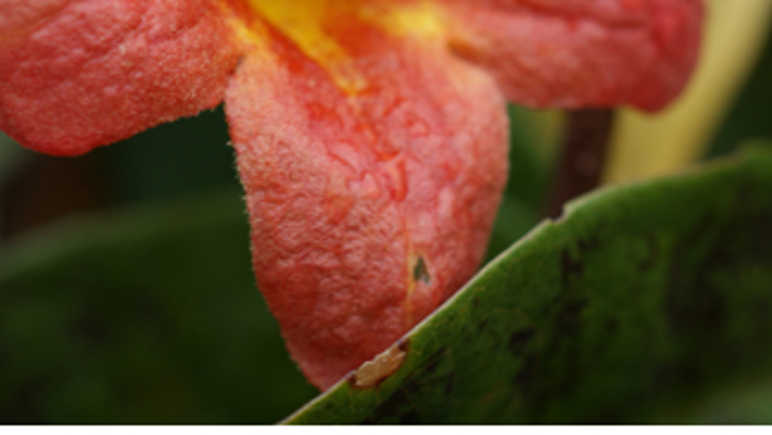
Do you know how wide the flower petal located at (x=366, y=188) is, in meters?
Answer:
Best guess: 0.014 m.
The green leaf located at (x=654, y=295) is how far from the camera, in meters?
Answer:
It's about 0.094 m away.
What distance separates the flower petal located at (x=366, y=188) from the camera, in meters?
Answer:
About 0.081 m from the camera.
